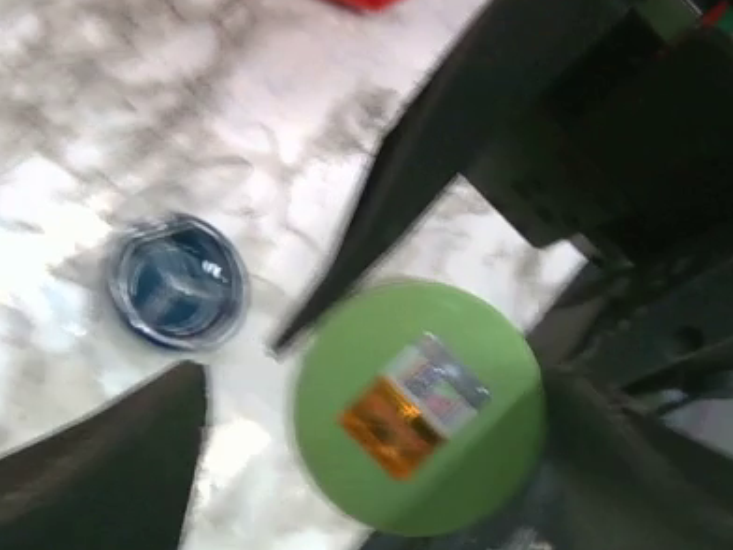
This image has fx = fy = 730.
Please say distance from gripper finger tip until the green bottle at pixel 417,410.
Approximately 13 millimeters.

